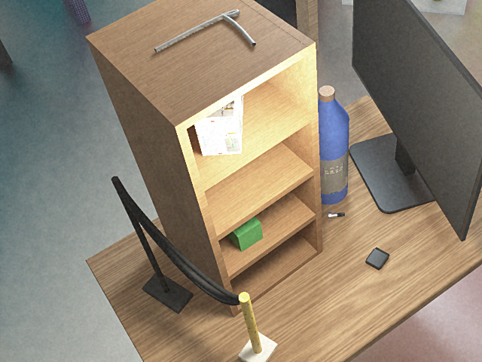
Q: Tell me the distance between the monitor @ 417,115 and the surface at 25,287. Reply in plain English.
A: The direct distance between the monitor @ 417,115 and the surface at 25,287 works out to 1.57 m.
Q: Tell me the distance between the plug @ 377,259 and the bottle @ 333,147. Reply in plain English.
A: The distance from the plug @ 377,259 to the bottle @ 333,147 is 0.25 m.
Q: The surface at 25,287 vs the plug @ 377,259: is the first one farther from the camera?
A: Yep.
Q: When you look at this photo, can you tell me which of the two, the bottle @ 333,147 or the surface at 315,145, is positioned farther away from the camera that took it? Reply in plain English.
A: Seen from the camera, of the bottle @ 333,147 and the surface at 315,145 the further one is the bottle @ 333,147.
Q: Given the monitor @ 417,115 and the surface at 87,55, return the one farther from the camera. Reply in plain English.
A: Measured from the camera, the farther of the monitor @ 417,115 and the surface at 87,55 is the surface at 87,55.
